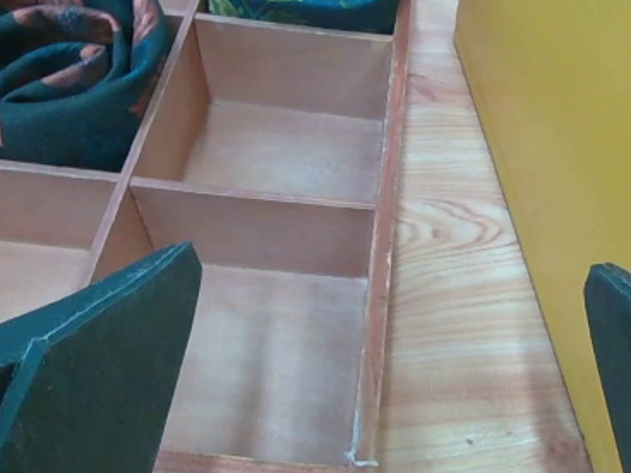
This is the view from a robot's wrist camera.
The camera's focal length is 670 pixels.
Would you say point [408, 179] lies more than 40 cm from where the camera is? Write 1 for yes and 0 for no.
0
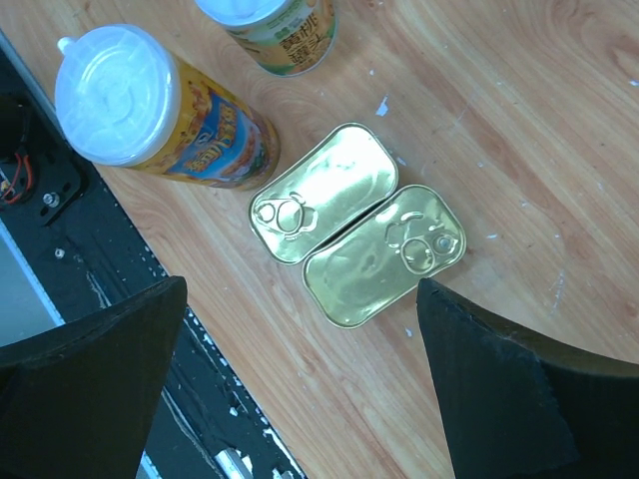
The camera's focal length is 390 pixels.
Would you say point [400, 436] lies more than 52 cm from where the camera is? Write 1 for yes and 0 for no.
0
